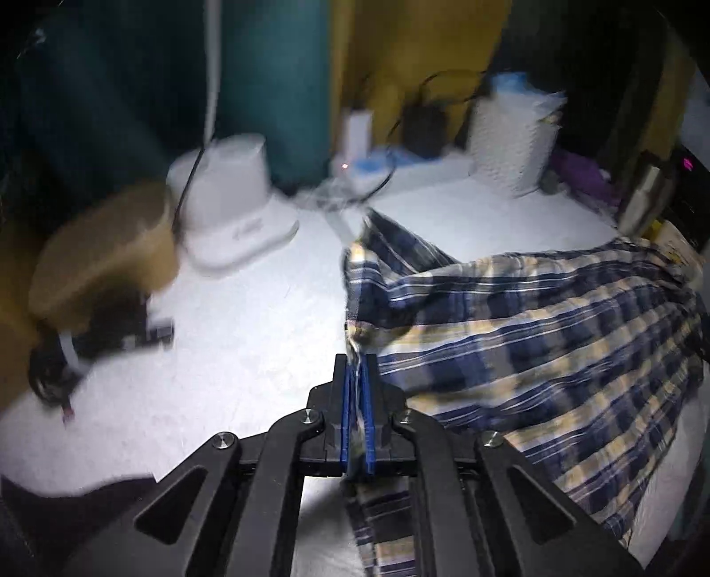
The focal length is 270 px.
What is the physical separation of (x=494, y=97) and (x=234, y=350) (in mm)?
387

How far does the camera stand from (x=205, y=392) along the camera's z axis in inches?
5.61

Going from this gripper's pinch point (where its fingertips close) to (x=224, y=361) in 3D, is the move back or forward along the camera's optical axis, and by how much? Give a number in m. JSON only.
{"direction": "forward", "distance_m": 0.026}

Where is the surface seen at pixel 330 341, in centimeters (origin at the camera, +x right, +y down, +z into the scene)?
(-1.4, 3.0, 17.2)

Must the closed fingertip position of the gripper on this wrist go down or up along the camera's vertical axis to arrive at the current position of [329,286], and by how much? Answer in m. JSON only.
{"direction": "up", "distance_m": 0.040}

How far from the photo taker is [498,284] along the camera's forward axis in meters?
0.17

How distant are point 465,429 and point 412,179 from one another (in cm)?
26.4

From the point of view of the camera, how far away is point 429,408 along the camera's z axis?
0.13 metres

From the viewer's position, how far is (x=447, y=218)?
26.2cm

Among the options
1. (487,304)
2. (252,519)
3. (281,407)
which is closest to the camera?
(252,519)

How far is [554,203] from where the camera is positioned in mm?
308

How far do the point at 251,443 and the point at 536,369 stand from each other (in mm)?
165

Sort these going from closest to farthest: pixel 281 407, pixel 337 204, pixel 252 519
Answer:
pixel 252 519
pixel 281 407
pixel 337 204

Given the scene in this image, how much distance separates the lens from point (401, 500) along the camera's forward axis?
0.340 ft

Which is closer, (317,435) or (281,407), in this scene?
(317,435)

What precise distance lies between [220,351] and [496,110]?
390 mm

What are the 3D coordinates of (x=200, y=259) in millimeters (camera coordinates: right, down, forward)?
(-125, -29, 198)

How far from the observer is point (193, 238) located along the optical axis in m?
0.21

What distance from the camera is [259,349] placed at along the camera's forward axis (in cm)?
16.5

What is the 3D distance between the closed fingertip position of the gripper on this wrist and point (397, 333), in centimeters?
3.9

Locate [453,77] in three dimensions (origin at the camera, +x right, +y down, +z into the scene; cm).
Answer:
(12.0, -25.9, 23.4)

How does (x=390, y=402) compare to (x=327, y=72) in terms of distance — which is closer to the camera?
(x=390, y=402)

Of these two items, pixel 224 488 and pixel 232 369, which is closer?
pixel 224 488

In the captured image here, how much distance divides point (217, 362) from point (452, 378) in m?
0.14

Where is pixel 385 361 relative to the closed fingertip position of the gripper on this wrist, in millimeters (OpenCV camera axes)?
(18, 2, 17)

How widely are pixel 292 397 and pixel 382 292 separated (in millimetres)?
79

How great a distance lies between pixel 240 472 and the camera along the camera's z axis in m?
0.06
